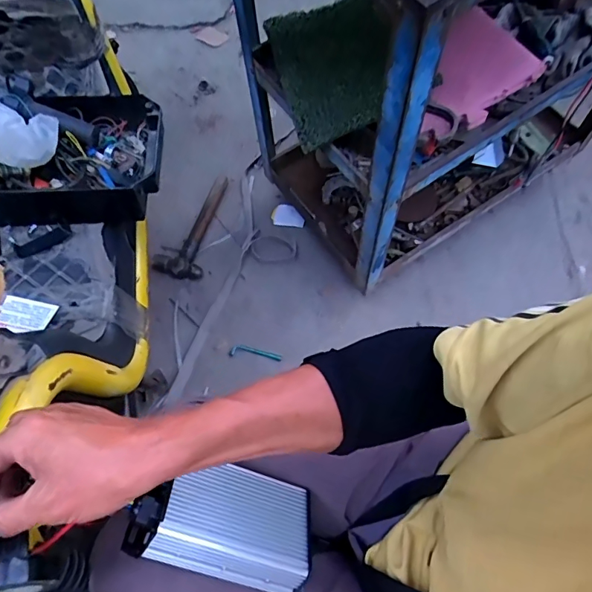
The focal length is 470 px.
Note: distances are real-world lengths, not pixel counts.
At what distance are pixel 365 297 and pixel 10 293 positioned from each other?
0.67 meters

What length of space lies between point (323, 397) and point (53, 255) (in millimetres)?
530

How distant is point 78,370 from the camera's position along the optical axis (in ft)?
1.70

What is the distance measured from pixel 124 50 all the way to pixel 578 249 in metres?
1.30

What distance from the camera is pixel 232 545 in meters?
0.42

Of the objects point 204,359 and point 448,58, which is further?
point 204,359

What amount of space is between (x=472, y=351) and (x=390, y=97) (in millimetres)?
327

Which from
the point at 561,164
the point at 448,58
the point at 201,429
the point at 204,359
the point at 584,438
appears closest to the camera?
the point at 584,438

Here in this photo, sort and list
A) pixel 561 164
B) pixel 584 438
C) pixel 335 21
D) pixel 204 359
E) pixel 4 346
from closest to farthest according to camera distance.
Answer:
pixel 584 438 → pixel 4 346 → pixel 335 21 → pixel 204 359 → pixel 561 164

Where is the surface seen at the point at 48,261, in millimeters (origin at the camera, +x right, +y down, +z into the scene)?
(-369, -51, 684)

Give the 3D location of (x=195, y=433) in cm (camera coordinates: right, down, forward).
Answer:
(-6.9, 9.4, 31.4)

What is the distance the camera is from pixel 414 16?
43.2 cm

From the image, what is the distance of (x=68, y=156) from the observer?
712 mm

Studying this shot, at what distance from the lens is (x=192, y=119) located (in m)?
1.22

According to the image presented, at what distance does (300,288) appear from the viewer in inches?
41.48

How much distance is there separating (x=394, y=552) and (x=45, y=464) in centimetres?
34.4

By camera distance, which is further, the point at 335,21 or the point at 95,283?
the point at 335,21

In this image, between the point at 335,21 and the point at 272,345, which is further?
the point at 272,345

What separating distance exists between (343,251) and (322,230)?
69 millimetres

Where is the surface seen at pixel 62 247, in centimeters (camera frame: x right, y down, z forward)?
(-35.4, -7.4, 69.6)

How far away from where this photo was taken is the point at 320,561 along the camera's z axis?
0.50 m

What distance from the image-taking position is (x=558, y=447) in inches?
11.20

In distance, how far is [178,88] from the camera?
129.5 cm
